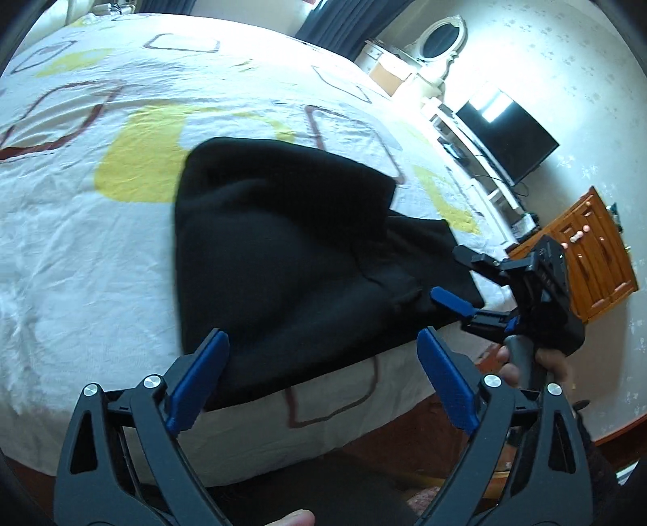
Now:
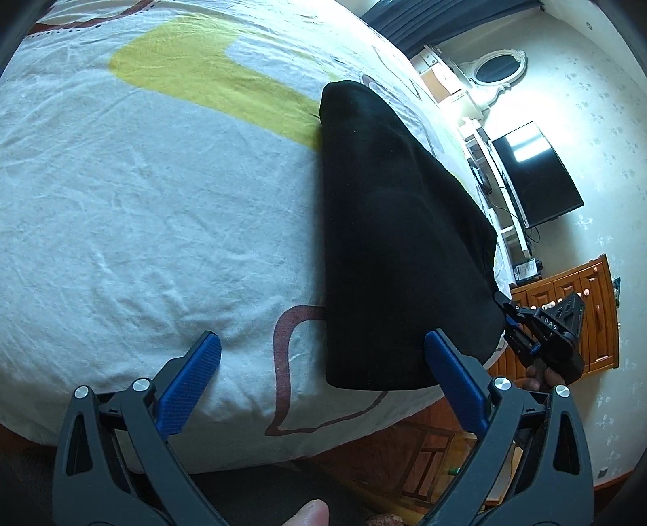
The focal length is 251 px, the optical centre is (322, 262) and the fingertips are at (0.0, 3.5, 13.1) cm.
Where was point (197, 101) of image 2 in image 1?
[172, 201]
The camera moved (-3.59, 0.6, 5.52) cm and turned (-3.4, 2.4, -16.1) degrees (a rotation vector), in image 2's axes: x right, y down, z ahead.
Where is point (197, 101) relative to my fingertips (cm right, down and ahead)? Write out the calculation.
Match in image 1: (172, 201)
Lens distortion: too large to triangulate
Depth by eye: about 12.9 cm
Right of the camera: about -8.6 cm
Down from the camera: about -11.0 cm
From the fingertips = (right, down, depth) - fingertips = (-8.6, -11.0, 12.9) - (0.0, 3.5, 13.1) = (-8.6, -14.5, -0.2) cm
Would the fingertips close on that exact spot? no
